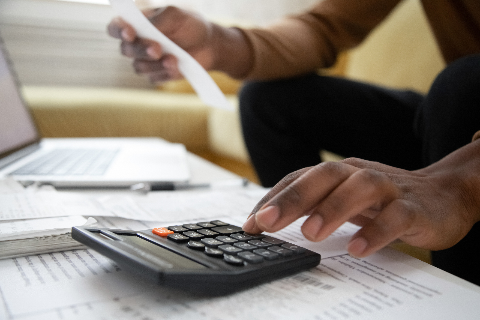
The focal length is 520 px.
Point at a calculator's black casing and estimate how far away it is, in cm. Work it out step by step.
Pixel: (192, 278)
Endpoints: (71, 236), (313, 267)
Apparent size = √((313 − 71)² + (267 − 236)²) = 244 px
True size ≈ 16.9 cm
Depth = focal length × true size / apparent size = 520 × 16.9 / 244 = 36.0 cm
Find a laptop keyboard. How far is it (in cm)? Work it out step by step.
Pixel: (69, 162)
Endpoints: (12, 173), (115, 156)
Apparent size = √((115 − 12)² + (173 − 156)²) = 104 px
True size ≈ 14.9 cm
Depth = focal length × true size / apparent size = 520 × 14.9 / 104 = 74.5 cm
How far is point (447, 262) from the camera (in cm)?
53.6
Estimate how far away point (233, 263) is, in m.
0.365
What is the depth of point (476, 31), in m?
0.837
